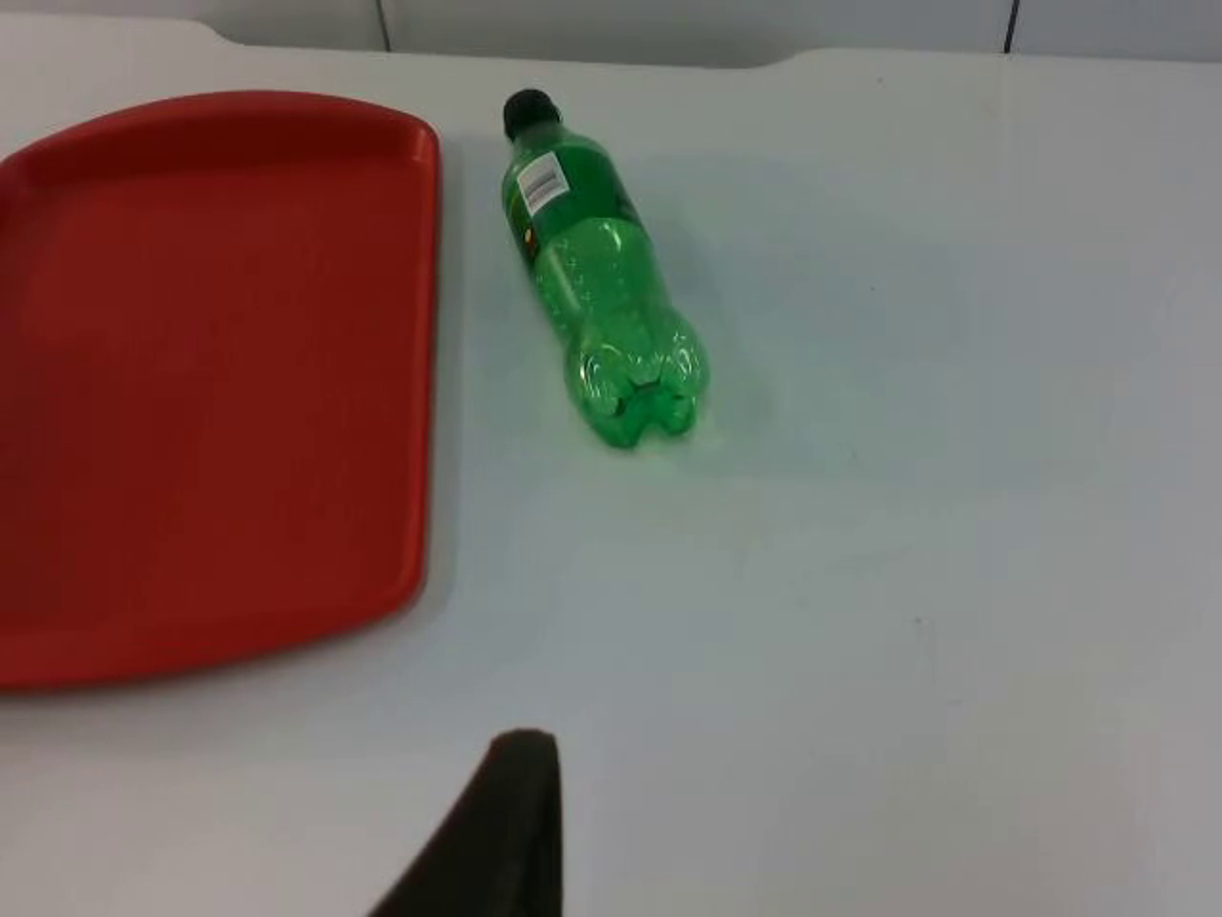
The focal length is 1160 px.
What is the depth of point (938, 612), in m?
0.454
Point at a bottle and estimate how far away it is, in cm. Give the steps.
Pixel: (634, 354)
Endpoints: (539, 292), (649, 238)
Span in the image = √((649 − 539)² + (292 − 238)²) = 123 px
Actual span ≈ 5.6 cm
Distance from the camera = focal length × actual span / span in the image = 1160 × 5.6 / 123 = 52.8 cm
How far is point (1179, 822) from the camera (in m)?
0.395
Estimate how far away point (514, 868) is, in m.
0.088
